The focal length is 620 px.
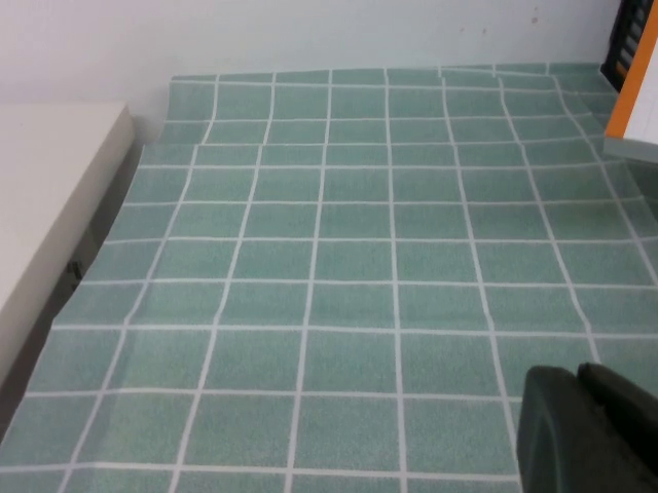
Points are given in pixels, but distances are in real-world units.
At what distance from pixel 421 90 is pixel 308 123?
11.5 centimetres

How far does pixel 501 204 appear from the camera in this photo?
45.2 centimetres

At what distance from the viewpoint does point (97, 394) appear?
336mm

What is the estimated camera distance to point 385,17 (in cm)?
58.7

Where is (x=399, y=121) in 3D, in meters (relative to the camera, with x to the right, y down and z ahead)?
(0.060, -0.116, 0.549)

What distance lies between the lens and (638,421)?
9.2 centimetres

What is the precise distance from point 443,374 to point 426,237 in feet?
0.388

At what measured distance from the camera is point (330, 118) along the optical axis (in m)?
0.559

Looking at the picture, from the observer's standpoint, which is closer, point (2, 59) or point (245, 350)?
point (245, 350)

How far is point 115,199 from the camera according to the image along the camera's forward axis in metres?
0.568

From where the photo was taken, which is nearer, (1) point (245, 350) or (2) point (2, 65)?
(1) point (245, 350)

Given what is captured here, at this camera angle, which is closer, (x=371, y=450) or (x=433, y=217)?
(x=371, y=450)

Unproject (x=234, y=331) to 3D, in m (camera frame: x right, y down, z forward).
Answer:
(-0.056, 0.046, 0.368)

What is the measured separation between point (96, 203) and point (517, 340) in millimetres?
354

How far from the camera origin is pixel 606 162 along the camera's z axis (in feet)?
1.588

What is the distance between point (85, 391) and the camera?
1.110ft

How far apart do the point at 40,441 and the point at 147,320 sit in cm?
8.9

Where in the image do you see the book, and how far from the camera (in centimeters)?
[637,98], 32.6 centimeters
